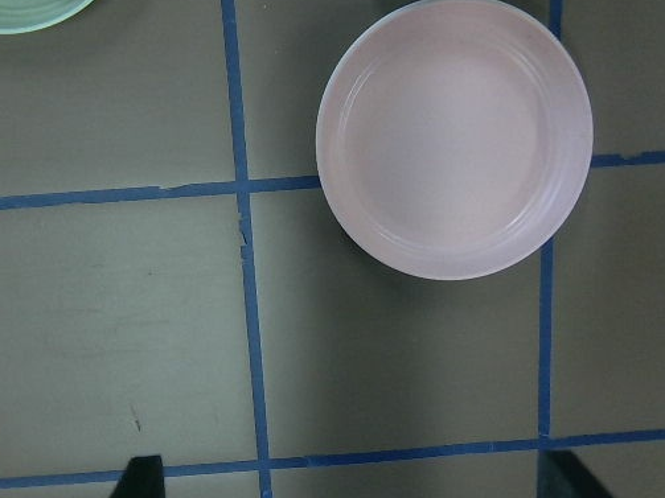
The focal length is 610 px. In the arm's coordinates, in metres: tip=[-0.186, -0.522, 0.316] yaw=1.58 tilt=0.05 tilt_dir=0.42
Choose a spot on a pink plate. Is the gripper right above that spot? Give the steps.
Pink plate: pixel (456, 119)
Where the gripper would land: (309, 251)
Error right in the picture ≈ 0.114 m
Error up in the picture ≈ 0.101 m
Picture right, in the arm's axes = (cos(yaw), sin(yaw)) = (cos(1.58), sin(1.58)) = (-0.009, 1.000)
Picture up, in the arm's axes = (-sin(yaw), cos(yaw)) = (-1.000, -0.009)
Move = error right · picture right + error up · picture up = 0.114 · (-0.009, 1.000) + 0.101 · (-1.000, -0.009) = (-0.102, 0.113) m
Target = tip + move = (-0.186, -0.522) + (-0.102, 0.113) = (-0.288, -0.409) m
Length of the move = √((-0.102)² + 0.113²) = 0.152 m
Lined up (within 0.02 m)? 0.152 ≥ 0.02, so no
